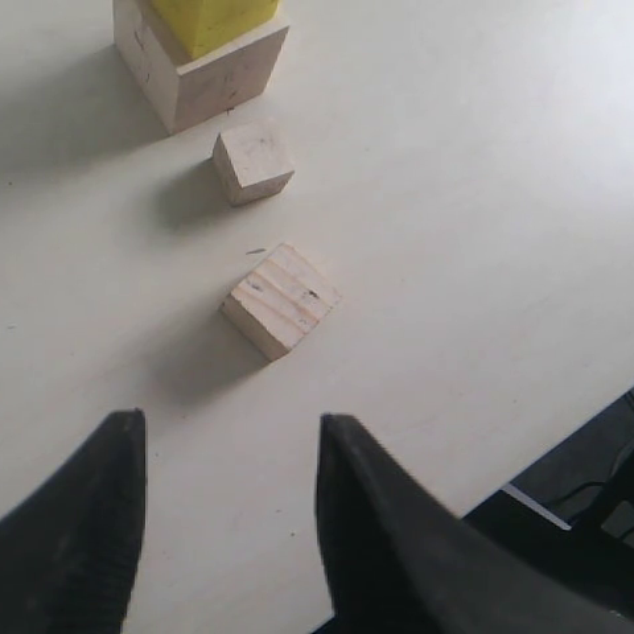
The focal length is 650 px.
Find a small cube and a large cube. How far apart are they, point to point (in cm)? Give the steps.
Small cube: at (251, 157), depth ~ 41.3 cm
Large cube: at (189, 91), depth ~ 40.0 cm
Gap across the image ~ 5.4 cm
Depth gap = 41.3 - 40.0 = 1.3 cm
Distance = sqrt(gap across the image**2 + depth gap**2) = sqrt(5.4**2 + 1.3**2) = 5.6 cm
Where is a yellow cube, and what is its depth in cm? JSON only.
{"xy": [204, 25], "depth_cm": 35.4}
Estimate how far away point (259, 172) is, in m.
0.412
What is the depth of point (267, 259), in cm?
38.7
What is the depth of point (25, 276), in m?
0.411
